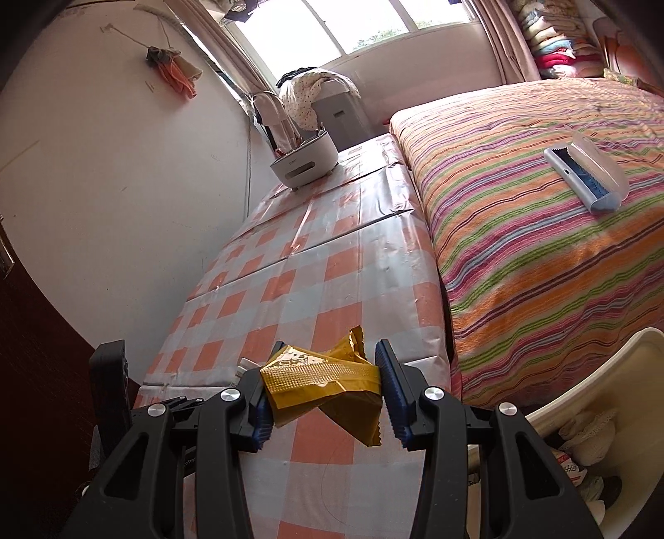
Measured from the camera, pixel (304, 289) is 34.8 cm away.
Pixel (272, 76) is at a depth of 192.0 cm.
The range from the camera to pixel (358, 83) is 192.3 cm.
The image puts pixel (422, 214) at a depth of 37.9 cm.
